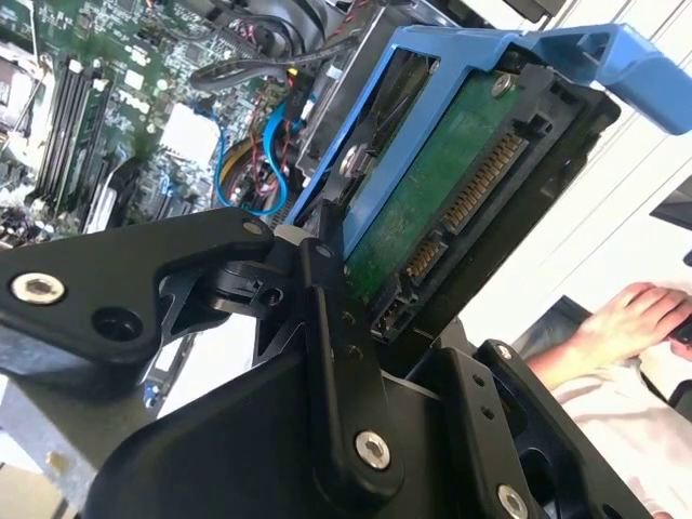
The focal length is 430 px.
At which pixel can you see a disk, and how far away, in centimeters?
(454, 184), 10.0 centimeters

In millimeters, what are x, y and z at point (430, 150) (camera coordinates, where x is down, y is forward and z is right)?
(-29, 115, 23)

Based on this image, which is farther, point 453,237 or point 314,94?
point 314,94

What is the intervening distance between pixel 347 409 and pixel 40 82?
433mm

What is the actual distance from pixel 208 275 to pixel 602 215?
0.467 metres

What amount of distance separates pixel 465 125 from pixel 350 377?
0.067 meters

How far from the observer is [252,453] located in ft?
0.207

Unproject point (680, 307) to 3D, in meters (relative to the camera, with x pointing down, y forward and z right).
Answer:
(0.072, 0.612, 0.486)

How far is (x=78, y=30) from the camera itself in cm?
34.8

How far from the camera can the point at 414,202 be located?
0.113m

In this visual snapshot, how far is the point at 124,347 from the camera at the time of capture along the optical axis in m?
0.063

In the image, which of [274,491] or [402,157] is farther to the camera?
[402,157]

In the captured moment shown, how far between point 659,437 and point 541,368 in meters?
0.204

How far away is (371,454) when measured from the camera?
0.065 m

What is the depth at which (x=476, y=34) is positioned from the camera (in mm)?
114

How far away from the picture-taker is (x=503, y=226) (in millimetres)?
96

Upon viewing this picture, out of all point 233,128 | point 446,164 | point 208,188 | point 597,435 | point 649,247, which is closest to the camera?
point 446,164

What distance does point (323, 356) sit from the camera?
79 mm
